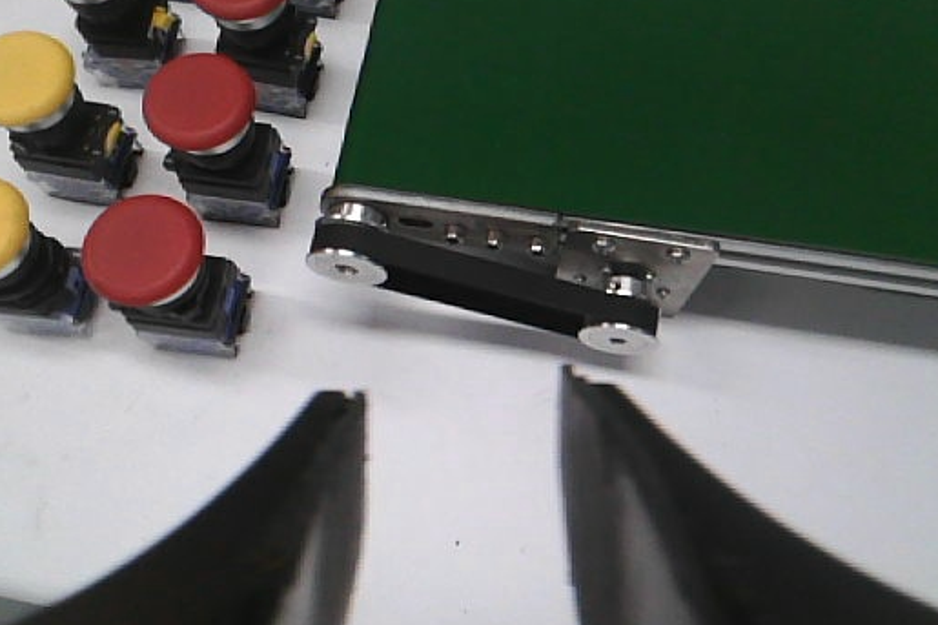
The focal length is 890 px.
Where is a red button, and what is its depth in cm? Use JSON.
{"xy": [144, 243], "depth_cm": 28.5}
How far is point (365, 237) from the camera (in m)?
0.29
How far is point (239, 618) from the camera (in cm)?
7.2
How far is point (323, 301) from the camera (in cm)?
35.6
